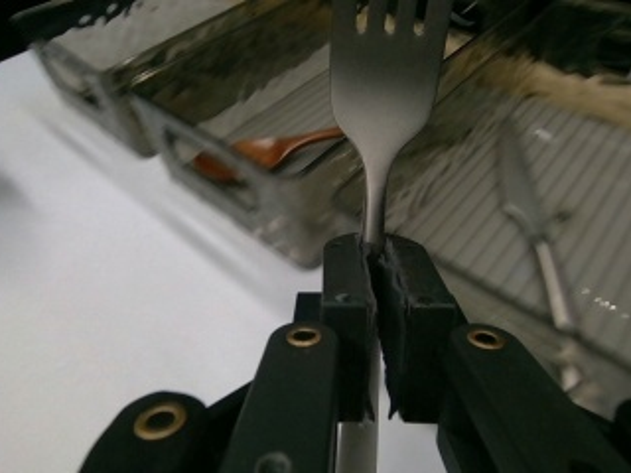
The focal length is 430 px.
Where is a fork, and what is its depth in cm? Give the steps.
Position in the image: (383, 56)
Edge pixels: (375, 253), (390, 29)
Size in pixels = sqrt((390 - 375)^2 + (253 - 29)^2) = 225 px
True size: about 4.5 cm
Depth = focal length * true size / size in pixels = 430 * 4.5 / 225 = 8.6 cm
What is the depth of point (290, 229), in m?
0.236
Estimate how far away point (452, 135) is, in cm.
29.6
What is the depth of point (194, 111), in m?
0.340
